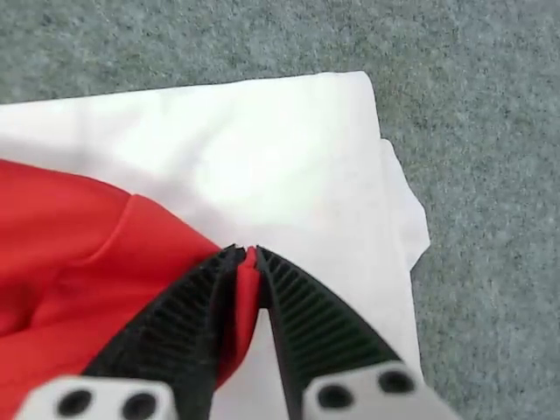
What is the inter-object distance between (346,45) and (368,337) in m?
0.14

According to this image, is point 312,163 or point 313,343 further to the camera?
point 312,163

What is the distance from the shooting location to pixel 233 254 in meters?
0.13

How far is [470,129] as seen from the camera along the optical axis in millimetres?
202

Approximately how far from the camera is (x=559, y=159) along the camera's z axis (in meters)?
0.22

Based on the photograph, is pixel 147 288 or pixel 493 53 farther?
pixel 493 53

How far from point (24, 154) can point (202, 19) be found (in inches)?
3.43

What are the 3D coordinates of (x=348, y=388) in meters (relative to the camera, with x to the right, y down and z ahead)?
(0.014, 0.035, 0.077)

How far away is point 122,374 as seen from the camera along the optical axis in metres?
0.08

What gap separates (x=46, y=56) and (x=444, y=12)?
0.613ft

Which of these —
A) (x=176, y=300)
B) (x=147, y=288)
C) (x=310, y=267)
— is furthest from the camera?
(x=310, y=267)

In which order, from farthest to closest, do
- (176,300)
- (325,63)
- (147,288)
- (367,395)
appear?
1. (325,63)
2. (147,288)
3. (176,300)
4. (367,395)

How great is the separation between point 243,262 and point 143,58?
0.09 meters

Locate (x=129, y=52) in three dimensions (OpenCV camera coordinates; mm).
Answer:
(-57, -60, 156)

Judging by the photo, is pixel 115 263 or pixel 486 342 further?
pixel 486 342

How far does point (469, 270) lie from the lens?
0.19 meters

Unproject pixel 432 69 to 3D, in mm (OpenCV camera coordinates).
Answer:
(79, -67, 199)

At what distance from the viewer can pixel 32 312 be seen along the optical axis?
12.0cm

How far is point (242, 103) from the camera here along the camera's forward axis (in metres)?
0.16

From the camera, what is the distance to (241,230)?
148mm

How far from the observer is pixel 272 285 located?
11.3cm

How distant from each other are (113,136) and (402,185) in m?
0.11

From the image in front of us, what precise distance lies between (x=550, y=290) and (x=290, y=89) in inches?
6.67
